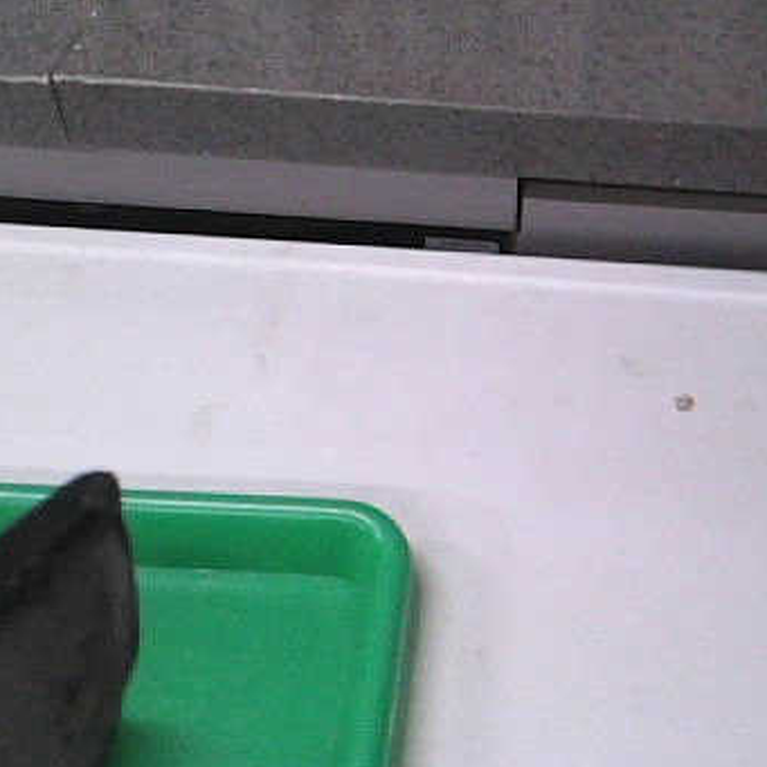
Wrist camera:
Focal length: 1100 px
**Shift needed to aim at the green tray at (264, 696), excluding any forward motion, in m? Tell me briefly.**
0.080 m to the left and 0.224 m down, roughly.

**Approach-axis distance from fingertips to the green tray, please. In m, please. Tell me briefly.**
0.221 m.

